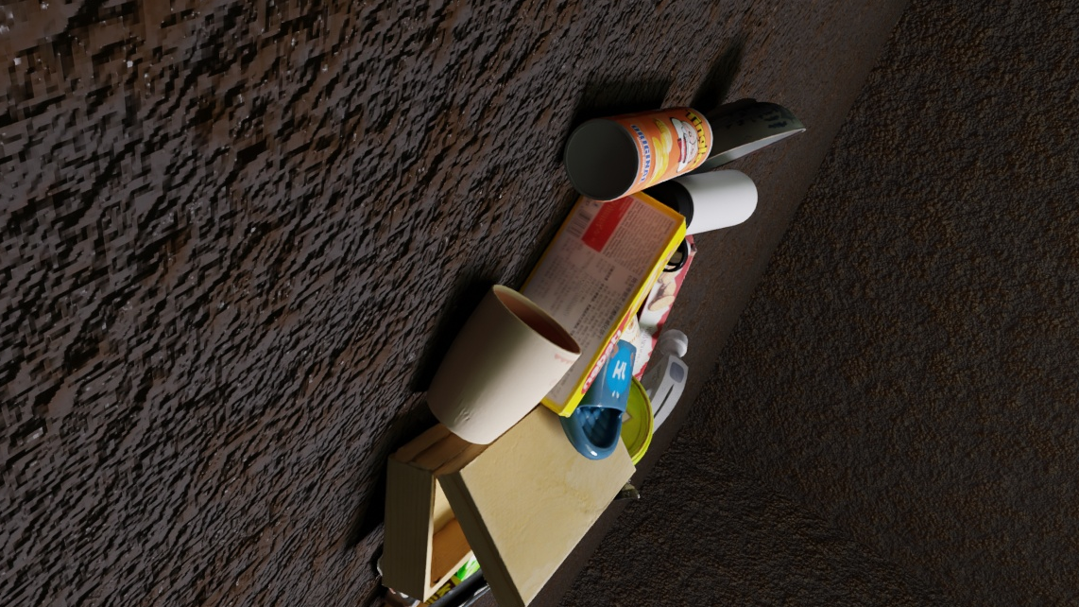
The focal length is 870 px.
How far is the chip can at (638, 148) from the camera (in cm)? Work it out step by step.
Opposite edges: (565, 171), (709, 123)
Physical size parallel to the image plane ≈ 12.9 cm
Apparent size = √((709 − 565)² + (171 − 123)²) = 152 px
Distance from the camera = focal length × physical size ÷ apparent size = 870 × 12.9 ÷ 152 = 73.8 cm
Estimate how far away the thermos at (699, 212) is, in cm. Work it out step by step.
Opposite edges: (660, 202), (752, 179)
Physical size parallel to the image plane ≈ 10.8 cm
Apparent size = √((752 − 660)² + (202 − 179)²) = 95 px
Distance from the camera = focal length × physical size ÷ apparent size = 870 × 10.8 ÷ 95 = 98.9 cm
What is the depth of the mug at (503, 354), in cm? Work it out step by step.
Opposite edges: (543, 310), (449, 431)
Physical size parallel to the image plane ≈ 12.0 cm
Apparent size = √((543 − 449)² + (431 − 310)²) = 153 px
Distance from the camera = focal length × physical size ÷ apparent size = 870 × 12.0 ÷ 153 = 68.2 cm
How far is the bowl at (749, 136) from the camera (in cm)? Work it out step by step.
Opposite edges: (692, 172), (804, 127)
Physical size parallel to the image plane ≈ 13.8 cm
Apparent size = √((804 − 692)² + (172 − 127)²) = 121 px
Distance from the camera = focal length × physical size ÷ apparent size = 870 × 13.8 ÷ 121 = 99.2 cm
